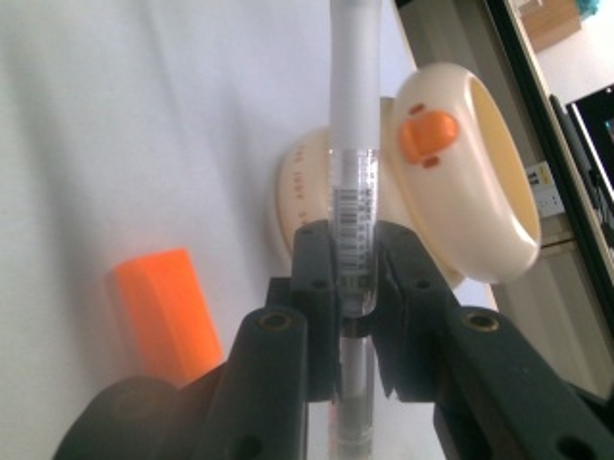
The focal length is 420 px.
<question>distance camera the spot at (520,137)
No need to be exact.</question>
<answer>Around 53 in</answer>
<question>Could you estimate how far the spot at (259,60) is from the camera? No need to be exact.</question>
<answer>Around 9 in</answer>
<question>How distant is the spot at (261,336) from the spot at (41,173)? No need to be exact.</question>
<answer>Around 4 in</answer>
